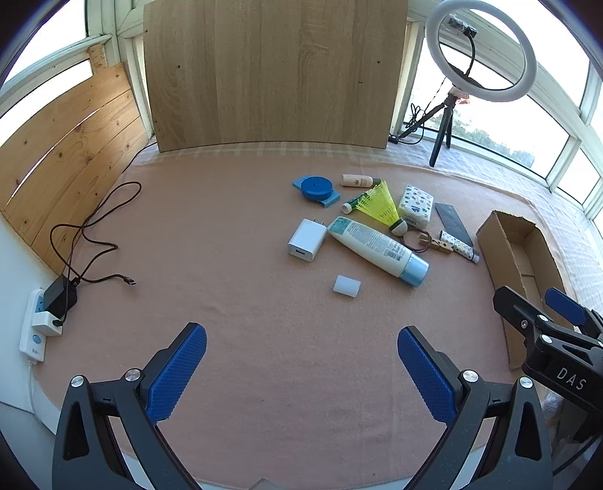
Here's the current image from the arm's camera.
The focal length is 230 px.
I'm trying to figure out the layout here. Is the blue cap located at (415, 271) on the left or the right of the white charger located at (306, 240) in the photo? right
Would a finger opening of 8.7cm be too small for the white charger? no
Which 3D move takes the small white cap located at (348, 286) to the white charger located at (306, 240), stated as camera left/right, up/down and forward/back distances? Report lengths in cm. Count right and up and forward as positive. (-4.9, +5.5, +2.0)
